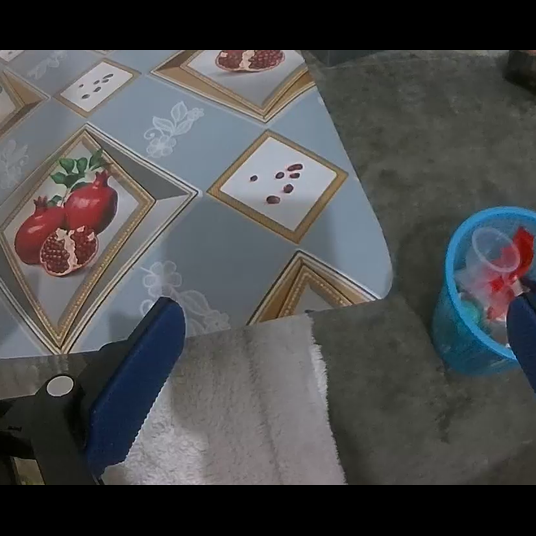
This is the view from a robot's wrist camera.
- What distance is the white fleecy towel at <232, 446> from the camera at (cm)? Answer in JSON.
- {"estimate_cm": 24.7}
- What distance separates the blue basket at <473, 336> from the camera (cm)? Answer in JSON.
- {"estimate_cm": 43.8}
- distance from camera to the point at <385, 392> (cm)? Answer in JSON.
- {"estimate_cm": 60.7}
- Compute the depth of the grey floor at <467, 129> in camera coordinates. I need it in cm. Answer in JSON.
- {"estimate_cm": 87.1}
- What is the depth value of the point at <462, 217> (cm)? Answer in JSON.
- {"estimate_cm": 74.2}
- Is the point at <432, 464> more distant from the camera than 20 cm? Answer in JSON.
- {"estimate": true}
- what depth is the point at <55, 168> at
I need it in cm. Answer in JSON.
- {"estimate_cm": 25.7}
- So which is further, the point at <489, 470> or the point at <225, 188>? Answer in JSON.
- {"estimate": "point at <489, 470>"}
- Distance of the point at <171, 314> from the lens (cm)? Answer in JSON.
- {"estimate_cm": 11.1}
